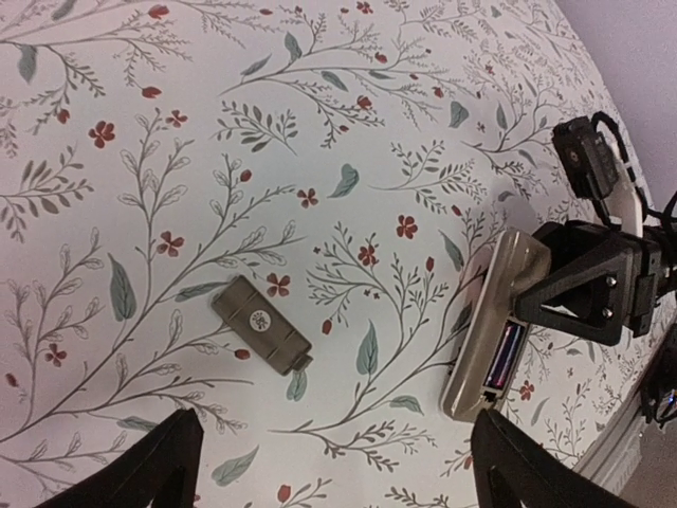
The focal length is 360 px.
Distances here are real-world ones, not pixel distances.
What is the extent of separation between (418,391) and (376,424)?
0.116 feet

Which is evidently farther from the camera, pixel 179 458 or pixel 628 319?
pixel 628 319

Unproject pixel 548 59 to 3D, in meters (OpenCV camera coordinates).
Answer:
(0.289, -0.256, 0.385)

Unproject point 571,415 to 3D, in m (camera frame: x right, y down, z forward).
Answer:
(0.224, 0.158, 0.267)

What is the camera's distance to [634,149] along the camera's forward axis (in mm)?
458

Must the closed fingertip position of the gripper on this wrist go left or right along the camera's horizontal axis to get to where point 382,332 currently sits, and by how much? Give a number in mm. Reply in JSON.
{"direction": "right", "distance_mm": 28}

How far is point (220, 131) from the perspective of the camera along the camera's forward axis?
19.9 cm

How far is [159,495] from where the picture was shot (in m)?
0.07

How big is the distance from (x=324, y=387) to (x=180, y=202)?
129mm

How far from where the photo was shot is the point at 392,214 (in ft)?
0.76

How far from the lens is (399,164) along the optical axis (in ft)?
0.79

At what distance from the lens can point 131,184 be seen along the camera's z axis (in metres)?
0.17

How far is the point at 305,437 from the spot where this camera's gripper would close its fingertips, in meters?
0.10

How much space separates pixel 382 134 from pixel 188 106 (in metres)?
0.13

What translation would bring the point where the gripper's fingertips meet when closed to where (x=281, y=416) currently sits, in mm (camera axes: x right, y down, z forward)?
(-29, 38, 87)

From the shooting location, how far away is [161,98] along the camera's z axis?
18.8 cm

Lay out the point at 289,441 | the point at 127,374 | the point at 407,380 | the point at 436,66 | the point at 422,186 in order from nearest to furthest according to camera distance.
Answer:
the point at 127,374 → the point at 289,441 → the point at 407,380 → the point at 422,186 → the point at 436,66

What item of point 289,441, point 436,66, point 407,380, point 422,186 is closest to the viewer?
point 289,441

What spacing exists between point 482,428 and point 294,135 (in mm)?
189

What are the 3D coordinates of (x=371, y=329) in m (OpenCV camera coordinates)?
(0.022, 0.048, 0.209)

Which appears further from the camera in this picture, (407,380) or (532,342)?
(532,342)

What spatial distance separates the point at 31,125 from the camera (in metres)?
0.15

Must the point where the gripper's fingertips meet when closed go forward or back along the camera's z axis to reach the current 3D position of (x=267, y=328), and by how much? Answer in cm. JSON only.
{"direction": "forward", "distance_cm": 9.3}

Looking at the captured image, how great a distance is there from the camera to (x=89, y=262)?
0.16m

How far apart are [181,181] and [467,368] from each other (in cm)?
20.3

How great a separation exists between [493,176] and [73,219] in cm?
30.1

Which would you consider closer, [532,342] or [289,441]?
[289,441]
